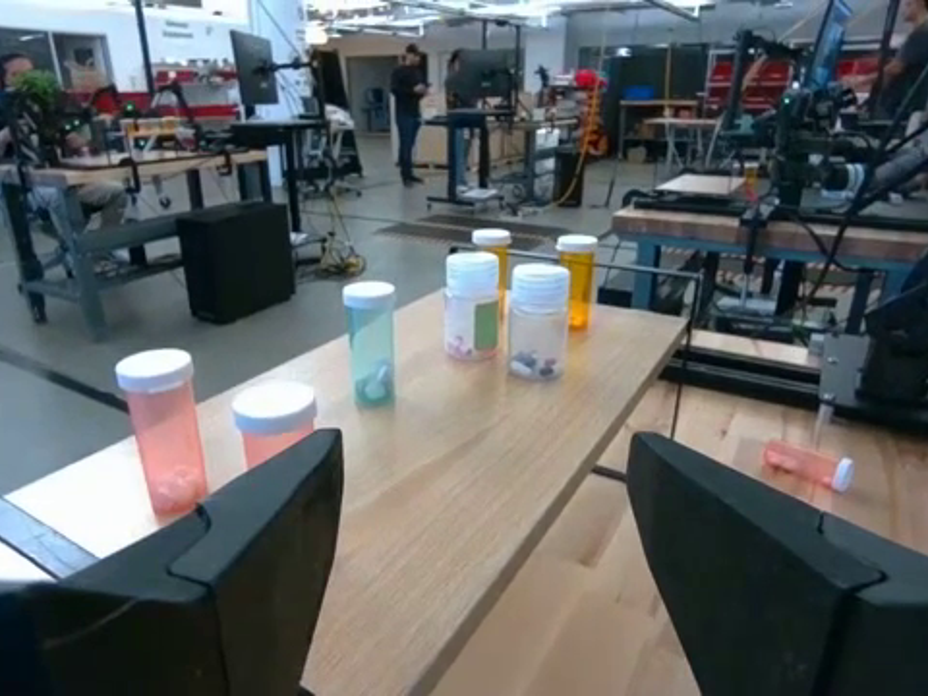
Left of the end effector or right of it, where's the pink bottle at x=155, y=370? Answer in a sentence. I'm going with left.
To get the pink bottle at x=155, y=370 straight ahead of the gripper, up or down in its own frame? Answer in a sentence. It's down in the gripper's frame.
